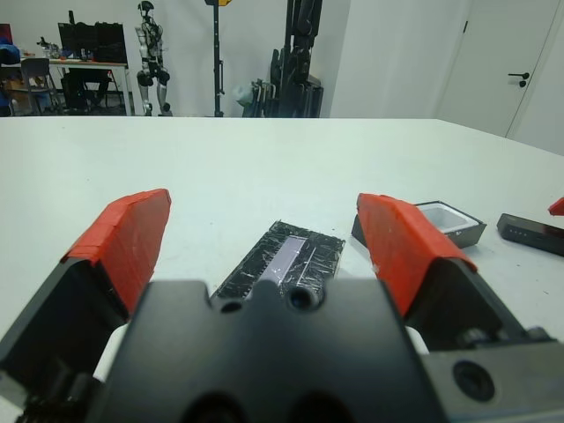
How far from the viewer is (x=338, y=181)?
1.120 feet

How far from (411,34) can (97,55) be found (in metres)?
2.790

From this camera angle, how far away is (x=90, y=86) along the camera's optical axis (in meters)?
2.508

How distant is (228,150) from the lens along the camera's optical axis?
411 mm

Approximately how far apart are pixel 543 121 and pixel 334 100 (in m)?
1.535

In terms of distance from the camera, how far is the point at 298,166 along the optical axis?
38.0 centimetres

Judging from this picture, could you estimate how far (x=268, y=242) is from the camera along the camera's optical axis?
0.179m

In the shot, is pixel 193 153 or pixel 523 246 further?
pixel 193 153

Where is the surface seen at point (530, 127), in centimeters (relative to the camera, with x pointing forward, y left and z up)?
(186.0, -192.2, 68.3)

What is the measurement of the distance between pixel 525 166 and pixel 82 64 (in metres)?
2.891

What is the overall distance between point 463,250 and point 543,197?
26.8 centimetres

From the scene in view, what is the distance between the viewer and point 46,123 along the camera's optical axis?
0.462 m

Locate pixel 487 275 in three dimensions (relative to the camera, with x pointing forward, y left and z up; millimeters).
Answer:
(206, -174, -42)

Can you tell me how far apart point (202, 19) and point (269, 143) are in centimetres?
246.2

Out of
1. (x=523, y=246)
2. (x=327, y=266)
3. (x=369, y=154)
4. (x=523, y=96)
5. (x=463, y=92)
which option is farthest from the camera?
(x=463, y=92)

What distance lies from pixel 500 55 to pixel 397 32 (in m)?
0.839

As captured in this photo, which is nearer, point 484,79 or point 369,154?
point 369,154

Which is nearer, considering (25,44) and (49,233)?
(49,233)

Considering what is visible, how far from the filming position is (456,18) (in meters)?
2.294

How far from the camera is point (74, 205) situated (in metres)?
0.244

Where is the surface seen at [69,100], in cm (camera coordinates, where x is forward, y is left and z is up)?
(249.9, 186.8, 116.0)

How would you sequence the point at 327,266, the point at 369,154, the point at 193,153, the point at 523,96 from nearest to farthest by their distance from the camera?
1. the point at 327,266
2. the point at 193,153
3. the point at 369,154
4. the point at 523,96

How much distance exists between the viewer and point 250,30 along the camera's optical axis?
236.5cm
